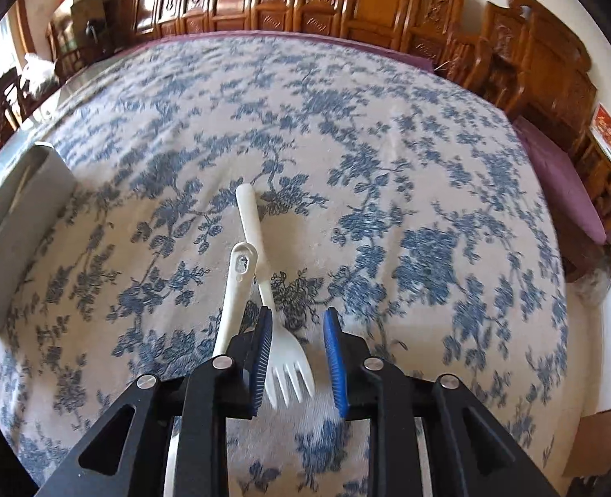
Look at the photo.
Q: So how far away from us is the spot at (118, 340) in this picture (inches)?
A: Close to 4.7 in.
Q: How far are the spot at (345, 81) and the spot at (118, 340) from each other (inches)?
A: Straight line: 15.2 in.
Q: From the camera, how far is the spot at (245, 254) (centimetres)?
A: Roughly 14.0 cm from the viewpoint.
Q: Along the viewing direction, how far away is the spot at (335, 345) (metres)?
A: It's roughly 0.093 m from the lens.
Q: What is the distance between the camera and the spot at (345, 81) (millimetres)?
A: Maybe 296 mm.
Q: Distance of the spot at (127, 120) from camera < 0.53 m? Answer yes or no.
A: yes
